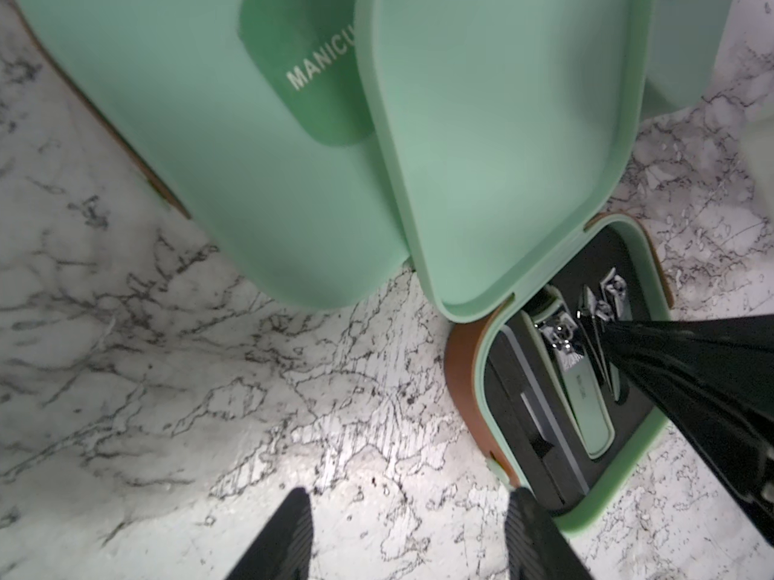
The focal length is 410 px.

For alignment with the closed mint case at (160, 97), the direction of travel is left.
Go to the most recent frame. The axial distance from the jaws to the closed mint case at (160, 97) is 3 cm.
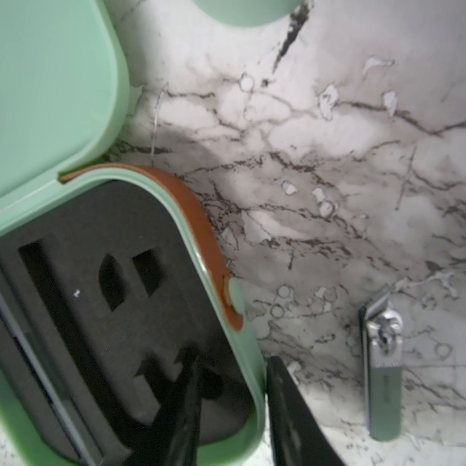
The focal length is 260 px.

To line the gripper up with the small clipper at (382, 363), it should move 5 cm to the right and 1 cm up.
